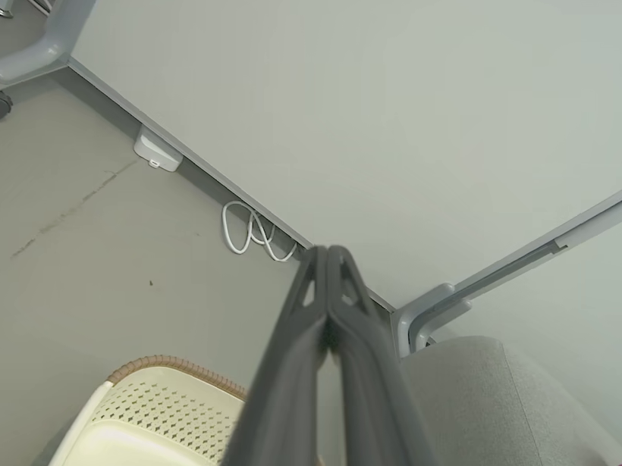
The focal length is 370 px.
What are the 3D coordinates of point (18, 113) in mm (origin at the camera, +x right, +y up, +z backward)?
(-504, 207, -657)

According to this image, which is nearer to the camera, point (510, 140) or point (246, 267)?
point (510, 140)

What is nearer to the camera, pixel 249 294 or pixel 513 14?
pixel 513 14

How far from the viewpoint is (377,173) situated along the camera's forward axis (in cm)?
76.6

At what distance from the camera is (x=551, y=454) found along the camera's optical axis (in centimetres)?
48.7

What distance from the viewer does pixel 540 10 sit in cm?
55.4

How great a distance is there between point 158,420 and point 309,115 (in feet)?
1.821

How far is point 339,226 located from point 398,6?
1.488ft

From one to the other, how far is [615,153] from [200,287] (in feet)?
2.760

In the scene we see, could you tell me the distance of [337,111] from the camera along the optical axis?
0.700 meters

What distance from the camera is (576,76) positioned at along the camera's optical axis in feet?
1.971

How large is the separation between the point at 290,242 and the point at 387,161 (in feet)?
1.188

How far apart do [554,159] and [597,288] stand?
1.339 ft

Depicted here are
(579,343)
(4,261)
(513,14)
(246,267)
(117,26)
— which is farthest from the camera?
(579,343)

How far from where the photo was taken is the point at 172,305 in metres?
0.643

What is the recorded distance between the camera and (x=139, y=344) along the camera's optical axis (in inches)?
22.42

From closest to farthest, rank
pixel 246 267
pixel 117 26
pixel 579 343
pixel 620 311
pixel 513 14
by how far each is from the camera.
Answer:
pixel 513 14
pixel 117 26
pixel 246 267
pixel 620 311
pixel 579 343

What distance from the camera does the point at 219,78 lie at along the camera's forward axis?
693mm

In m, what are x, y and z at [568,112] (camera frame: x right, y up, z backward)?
(0.474, 0.223, -0.639)

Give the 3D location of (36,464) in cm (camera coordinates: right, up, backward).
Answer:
(-30.0, -25.4, -41.1)

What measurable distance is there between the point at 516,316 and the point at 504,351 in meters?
0.379

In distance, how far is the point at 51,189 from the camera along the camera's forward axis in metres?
0.617

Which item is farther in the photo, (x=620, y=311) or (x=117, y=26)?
(x=620, y=311)
